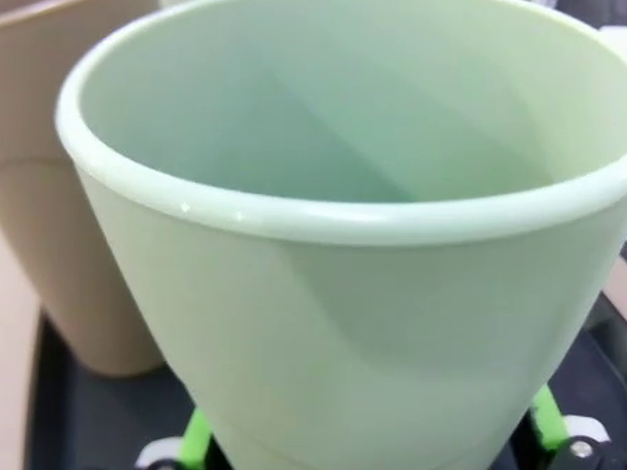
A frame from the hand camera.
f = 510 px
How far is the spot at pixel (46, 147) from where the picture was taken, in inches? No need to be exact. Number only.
5

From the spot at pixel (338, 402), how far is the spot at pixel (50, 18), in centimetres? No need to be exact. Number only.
11

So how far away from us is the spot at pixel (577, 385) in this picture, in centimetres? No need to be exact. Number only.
19

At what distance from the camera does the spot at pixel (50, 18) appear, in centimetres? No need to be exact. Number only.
11

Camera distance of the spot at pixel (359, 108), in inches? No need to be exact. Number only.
4

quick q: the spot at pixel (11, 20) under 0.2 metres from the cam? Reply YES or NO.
YES

